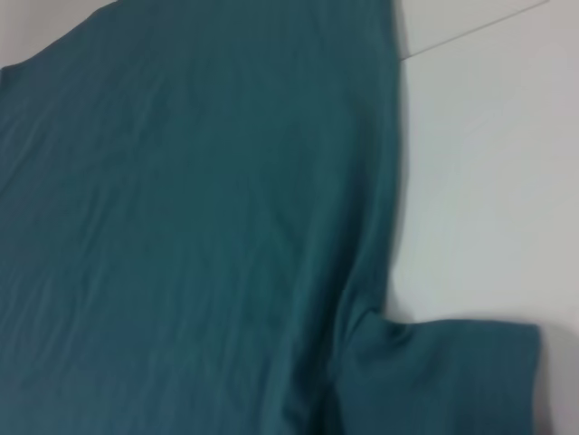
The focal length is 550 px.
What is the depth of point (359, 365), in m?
0.254
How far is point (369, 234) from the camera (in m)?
0.284
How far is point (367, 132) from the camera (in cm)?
32.3
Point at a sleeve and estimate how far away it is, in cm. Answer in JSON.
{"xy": [447, 376], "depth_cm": 23.3}
